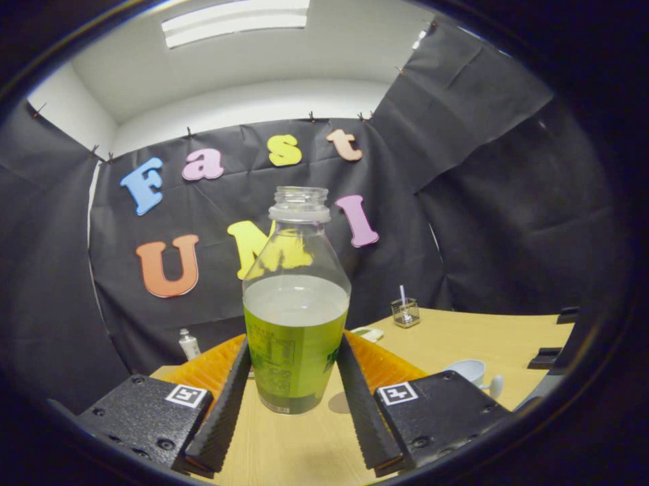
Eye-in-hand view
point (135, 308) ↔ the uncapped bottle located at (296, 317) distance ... 0.960 m
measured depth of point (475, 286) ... 0.946 m
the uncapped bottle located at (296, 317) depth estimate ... 0.101 m
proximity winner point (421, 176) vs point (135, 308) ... point (135, 308)
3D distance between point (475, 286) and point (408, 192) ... 0.737 m
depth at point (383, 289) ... 0.994 m
